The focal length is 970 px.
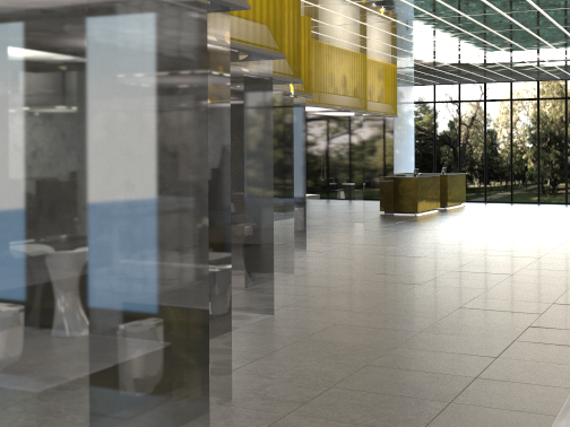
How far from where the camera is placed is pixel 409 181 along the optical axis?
39.6 m

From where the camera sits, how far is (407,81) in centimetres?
4794

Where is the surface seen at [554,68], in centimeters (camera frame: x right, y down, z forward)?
(1084, -599, 4144)

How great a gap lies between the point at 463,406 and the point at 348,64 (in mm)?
23720

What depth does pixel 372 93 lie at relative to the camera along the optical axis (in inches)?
1419

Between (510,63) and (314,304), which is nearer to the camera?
(314,304)

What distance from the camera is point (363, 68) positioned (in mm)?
33994

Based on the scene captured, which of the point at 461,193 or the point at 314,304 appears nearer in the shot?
the point at 314,304

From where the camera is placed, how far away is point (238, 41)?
13.1 metres

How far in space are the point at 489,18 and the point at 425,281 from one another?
31.6ft

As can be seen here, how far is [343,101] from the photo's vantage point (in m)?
32.0

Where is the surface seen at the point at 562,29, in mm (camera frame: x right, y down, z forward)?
(7742, -5241, 28704)

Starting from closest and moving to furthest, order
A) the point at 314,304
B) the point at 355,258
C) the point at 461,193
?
the point at 314,304 < the point at 355,258 < the point at 461,193

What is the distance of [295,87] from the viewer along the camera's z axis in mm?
23768

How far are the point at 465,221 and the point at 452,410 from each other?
26.6 m

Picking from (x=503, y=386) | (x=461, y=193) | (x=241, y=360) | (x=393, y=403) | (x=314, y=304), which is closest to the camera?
(x=393, y=403)

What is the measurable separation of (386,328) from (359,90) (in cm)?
2050

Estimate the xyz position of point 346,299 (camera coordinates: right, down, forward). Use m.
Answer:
(0.97, 1.42, 16.47)

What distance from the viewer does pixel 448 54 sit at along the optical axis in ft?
116

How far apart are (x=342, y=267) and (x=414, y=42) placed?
12.2 m

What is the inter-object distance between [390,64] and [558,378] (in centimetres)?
2810

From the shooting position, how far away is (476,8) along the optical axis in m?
23.9

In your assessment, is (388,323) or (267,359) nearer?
(267,359)
